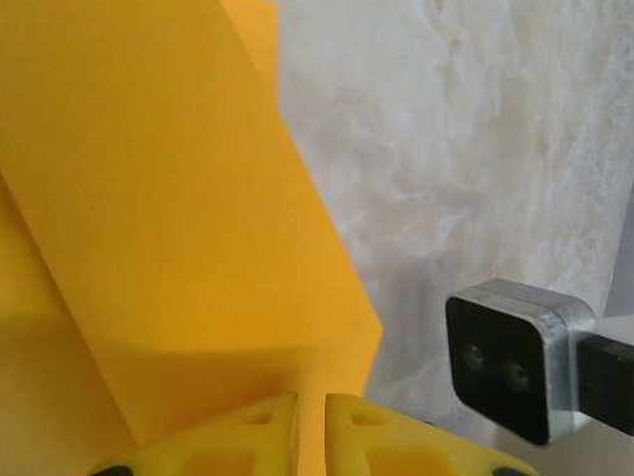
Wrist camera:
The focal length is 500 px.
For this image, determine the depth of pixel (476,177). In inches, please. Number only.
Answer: 8.2
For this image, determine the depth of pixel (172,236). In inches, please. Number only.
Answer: 2.9
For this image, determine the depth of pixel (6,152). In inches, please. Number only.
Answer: 2.5
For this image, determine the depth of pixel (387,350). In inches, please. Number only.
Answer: 6.9
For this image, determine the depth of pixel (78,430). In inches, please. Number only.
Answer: 3.4
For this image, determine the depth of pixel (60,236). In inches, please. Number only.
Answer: 2.7
